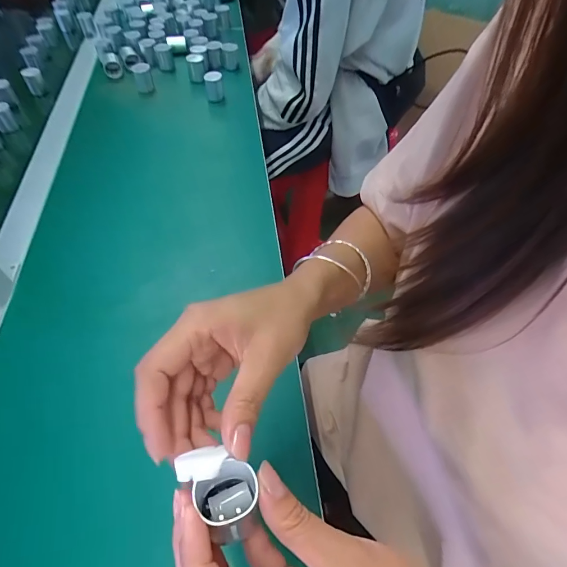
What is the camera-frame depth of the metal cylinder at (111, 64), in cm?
73.4
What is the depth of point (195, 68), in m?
0.69
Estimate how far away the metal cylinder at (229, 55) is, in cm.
70.6
